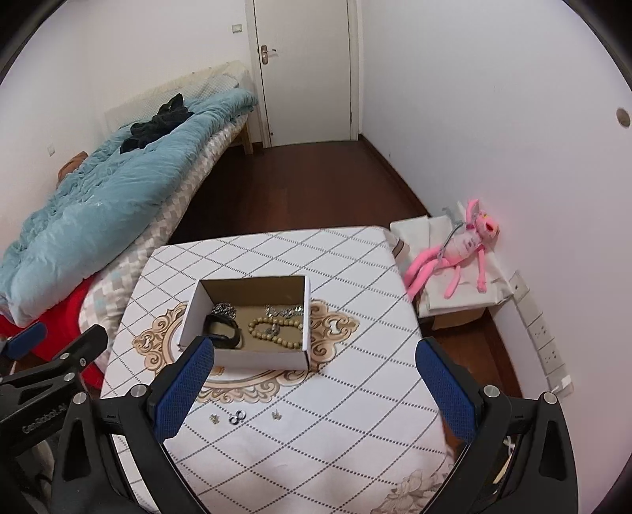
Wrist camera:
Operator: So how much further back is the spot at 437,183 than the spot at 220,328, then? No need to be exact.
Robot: 630 millimeters
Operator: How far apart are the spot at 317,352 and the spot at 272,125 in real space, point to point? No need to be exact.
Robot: 2217 millimeters
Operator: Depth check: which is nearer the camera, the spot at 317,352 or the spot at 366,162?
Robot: the spot at 317,352
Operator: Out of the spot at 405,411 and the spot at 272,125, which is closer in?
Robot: the spot at 405,411
